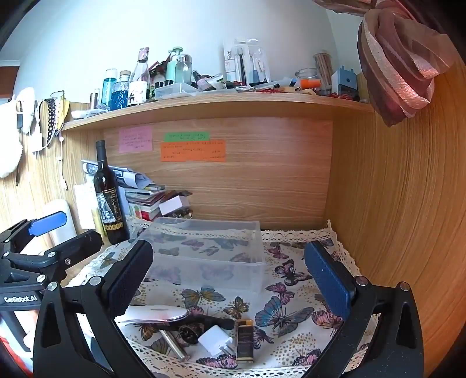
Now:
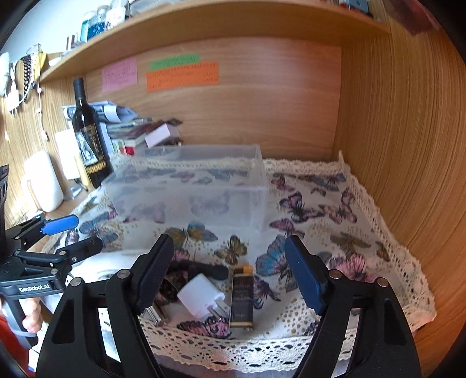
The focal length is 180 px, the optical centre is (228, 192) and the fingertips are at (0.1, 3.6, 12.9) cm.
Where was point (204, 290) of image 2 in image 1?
[217, 336]
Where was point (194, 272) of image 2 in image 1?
[210, 324]
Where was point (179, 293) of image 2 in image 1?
[199, 338]
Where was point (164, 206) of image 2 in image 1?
[179, 270]
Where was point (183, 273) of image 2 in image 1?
[199, 324]
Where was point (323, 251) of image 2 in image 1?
[307, 307]
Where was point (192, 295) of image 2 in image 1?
[208, 340]
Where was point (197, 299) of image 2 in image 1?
[212, 342]
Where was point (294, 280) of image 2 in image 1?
[284, 328]
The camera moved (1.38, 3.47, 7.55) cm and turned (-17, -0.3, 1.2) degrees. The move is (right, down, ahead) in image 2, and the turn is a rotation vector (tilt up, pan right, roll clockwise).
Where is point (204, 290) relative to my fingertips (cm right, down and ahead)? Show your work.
Same point in image 1: (217, 336)
Lens distortion: too large to triangulate
Depth by eye: about 14.8 cm
Right of the camera: about -2.3 cm
Down from the camera: about 9.0 cm
Offset = (right, down, depth) - fingertips = (-2.3, 9.0, 14.8) - (0.1, 3.6, 12.9) = (-2.4, 5.4, 1.9) cm
Between the fingers? no
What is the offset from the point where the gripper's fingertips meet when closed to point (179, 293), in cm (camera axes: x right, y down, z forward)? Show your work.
Same point in image 1: (199, 338)
Lens distortion: large, but it mostly cancels out here
Corrected for the turn = (199, 338) rotated by (17, 0.3, -1.2) degrees = (207, 265)
Disparity in x = 207 - 179 = 28 px
Pixels from centre = 207 - 228 = -21 px
Depth = (focal length * move right - pixels from centre * move ahead) / disparity = (180 * 1.38 - (-21) * 7.55) / 28 = (248.4 - (-158.55)) / 28 = 406.95 / 28 = 14.5 cm
Right of the camera: about -4.6 cm
Down from the camera: about 9.4 cm
Offset = (right, down, depth) - fingertips = (-4.6, 9.4, 14.5) - (0.1, 3.6, 12.9) = (-4.7, 5.8, 1.6) cm
Between the fingers? no
